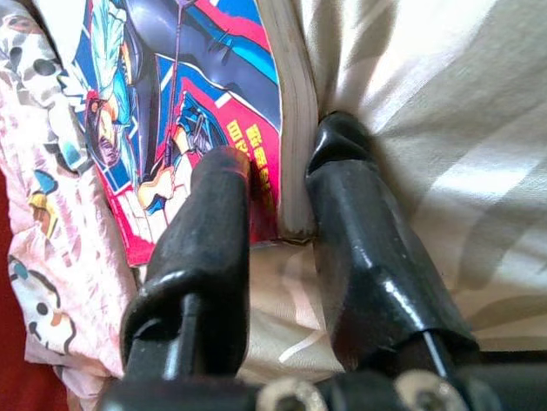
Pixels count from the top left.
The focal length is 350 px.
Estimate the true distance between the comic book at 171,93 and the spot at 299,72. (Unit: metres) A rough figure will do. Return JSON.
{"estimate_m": 0.06}
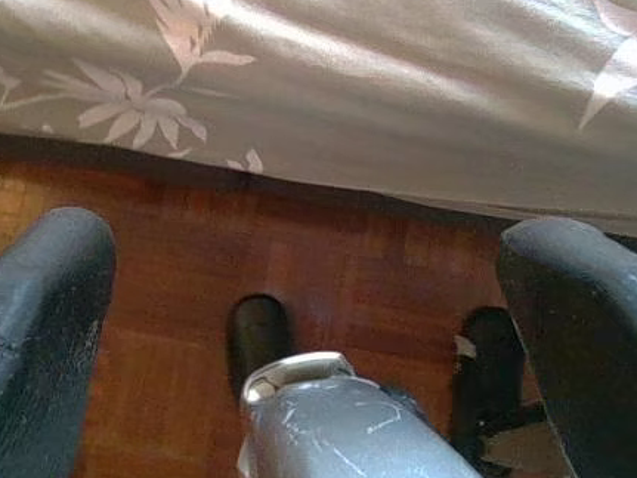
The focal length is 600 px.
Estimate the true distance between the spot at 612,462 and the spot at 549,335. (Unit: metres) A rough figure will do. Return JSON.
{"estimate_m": 0.02}
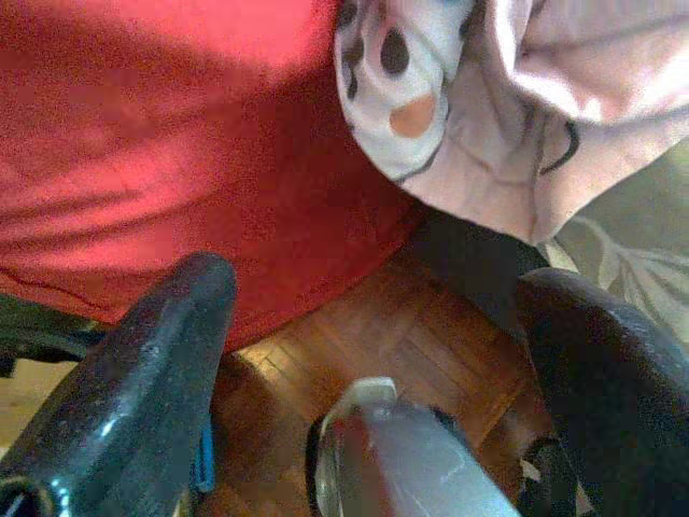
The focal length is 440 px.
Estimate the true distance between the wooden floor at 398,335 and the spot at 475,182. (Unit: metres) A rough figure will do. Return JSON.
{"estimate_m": 0.35}
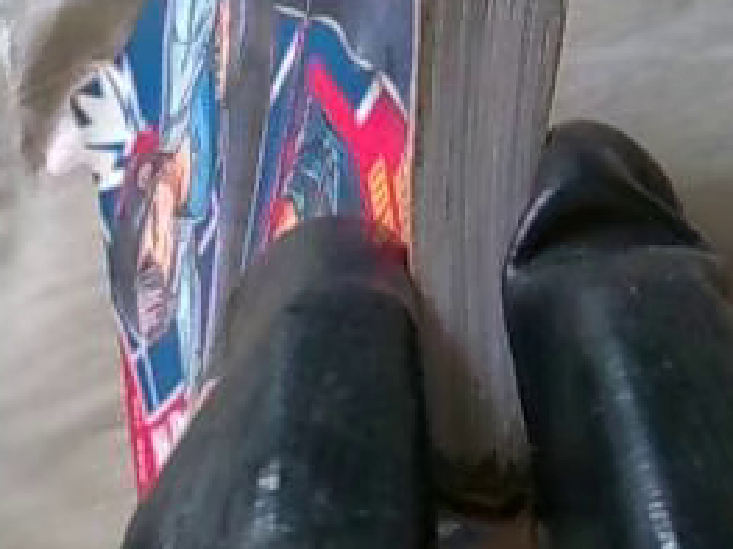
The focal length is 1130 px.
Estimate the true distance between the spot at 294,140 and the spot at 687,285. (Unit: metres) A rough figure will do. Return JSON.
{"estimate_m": 0.09}
